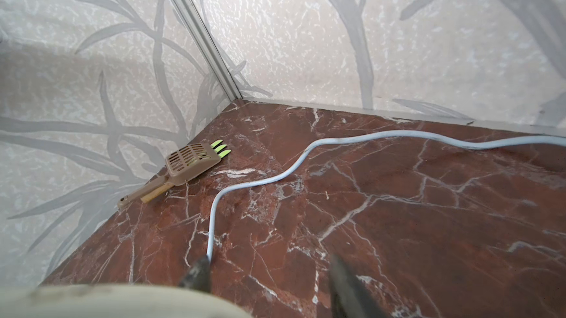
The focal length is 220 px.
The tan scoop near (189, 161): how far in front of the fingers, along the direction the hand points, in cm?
About 29.6 cm.
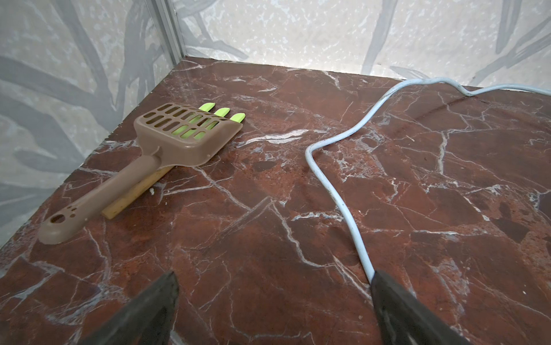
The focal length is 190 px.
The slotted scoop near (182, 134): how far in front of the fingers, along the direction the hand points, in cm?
About 12.7 cm.
